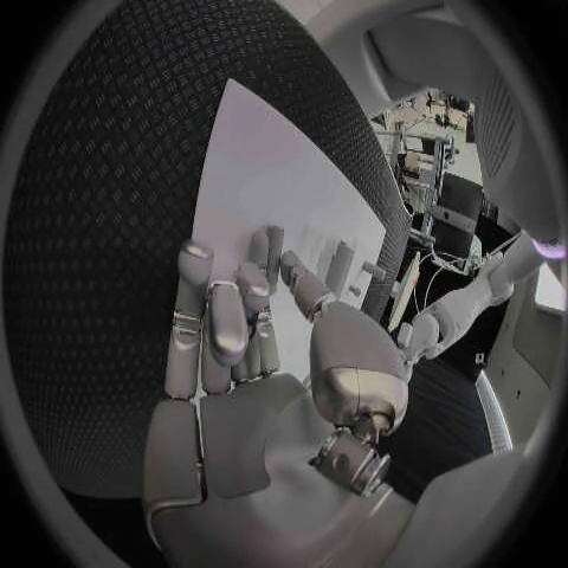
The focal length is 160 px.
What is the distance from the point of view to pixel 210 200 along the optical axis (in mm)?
102

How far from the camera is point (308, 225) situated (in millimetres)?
165

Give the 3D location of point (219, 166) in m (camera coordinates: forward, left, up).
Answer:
(0.097, 0.043, 0.066)

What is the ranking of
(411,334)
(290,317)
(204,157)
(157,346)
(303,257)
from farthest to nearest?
(411,334)
(290,317)
(303,257)
(157,346)
(204,157)

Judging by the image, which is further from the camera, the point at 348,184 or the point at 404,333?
the point at 404,333

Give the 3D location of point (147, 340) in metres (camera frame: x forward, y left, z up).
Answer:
(0.104, 0.111, -0.038)

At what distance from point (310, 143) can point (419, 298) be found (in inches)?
85.23

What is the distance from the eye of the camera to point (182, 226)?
0.324 ft

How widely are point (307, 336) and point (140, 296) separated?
0.221 metres

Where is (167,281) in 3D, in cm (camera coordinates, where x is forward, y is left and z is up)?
(10.3, 8.4, 0.1)

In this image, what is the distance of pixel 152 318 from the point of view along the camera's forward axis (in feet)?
0.337

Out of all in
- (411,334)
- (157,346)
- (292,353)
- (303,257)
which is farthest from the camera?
(411,334)

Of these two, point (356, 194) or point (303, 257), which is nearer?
point (303, 257)

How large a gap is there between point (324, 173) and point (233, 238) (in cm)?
11.3

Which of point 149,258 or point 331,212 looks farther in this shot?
point 331,212

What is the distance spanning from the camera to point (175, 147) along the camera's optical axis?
7.7 cm

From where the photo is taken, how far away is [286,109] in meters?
0.107

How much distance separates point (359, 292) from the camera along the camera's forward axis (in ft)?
0.841

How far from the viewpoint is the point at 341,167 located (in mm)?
170

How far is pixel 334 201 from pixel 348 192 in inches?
1.33

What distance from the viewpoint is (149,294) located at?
0.319 ft

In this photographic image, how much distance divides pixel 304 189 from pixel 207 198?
0.301 feet

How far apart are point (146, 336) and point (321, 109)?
237mm
